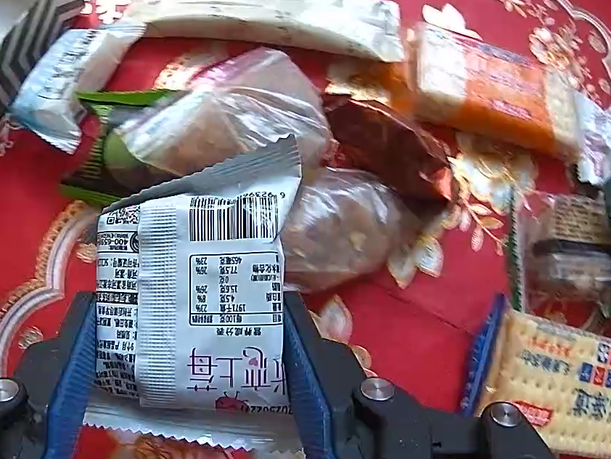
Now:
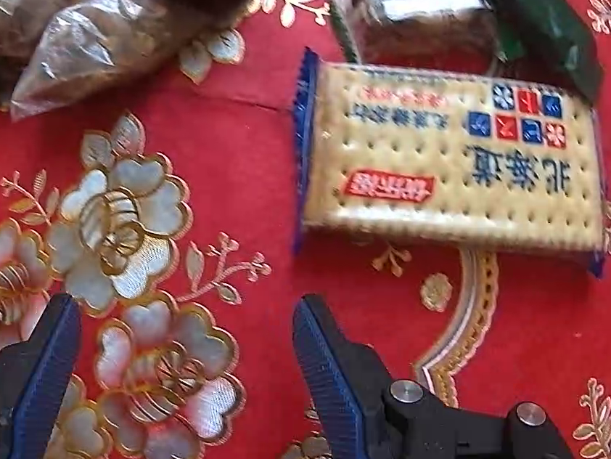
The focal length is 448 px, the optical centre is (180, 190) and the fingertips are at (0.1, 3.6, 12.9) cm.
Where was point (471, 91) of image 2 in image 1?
[588, 346]
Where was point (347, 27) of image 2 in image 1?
[521, 268]
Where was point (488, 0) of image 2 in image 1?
out of view
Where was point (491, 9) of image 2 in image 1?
out of view
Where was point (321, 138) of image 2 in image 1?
[499, 373]
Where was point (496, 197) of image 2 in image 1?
[581, 424]
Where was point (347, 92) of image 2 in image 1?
[521, 338]
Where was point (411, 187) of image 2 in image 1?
[540, 415]
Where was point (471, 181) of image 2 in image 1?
[571, 413]
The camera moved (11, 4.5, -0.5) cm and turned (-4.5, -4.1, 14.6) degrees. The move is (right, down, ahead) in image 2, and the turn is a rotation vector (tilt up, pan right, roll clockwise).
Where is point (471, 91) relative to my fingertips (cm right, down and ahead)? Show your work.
In image 1: (588, 346)
Lens distortion: too large to triangulate
Estimated depth ≈ 12.5 cm
Right of the camera ≈ 9.8 cm
Down from the camera ≈ -3.3 cm
Offset = (right, down, depth) - fingertips = (9.8, -3.3, 12.5) - (0.1, 3.6, 12.9) = (9.7, -6.9, -0.4) cm
Would closing now pinch that exact spot? no
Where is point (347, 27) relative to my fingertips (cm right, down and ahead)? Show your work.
In image 1: (521, 268)
Lens distortion: too large to triangulate
Estimated depth ≈ 15.7 cm
Right of the camera ≈ 6.5 cm
Down from the camera ≈ -6.3 cm
Offset = (right, down, depth) - fingertips = (6.5, -6.3, 15.7) - (0.1, 3.6, 12.9) = (6.4, -9.9, 2.8) cm
Would closing now pinch that exact spot? no
